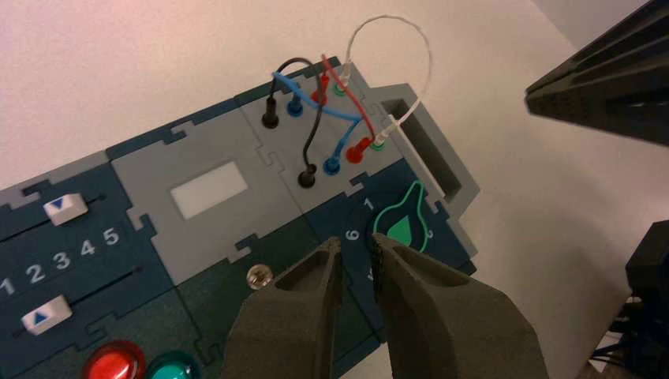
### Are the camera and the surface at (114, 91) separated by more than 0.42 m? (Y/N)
N.

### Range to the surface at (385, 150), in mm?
Approximately 284 mm.

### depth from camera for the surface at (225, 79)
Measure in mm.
Approximately 363 mm.

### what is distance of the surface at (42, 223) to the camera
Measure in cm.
Approximately 21.5 cm.

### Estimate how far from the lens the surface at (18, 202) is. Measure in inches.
Approximately 8.5 in.

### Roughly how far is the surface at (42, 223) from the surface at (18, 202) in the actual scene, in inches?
Approximately 0.8 in.

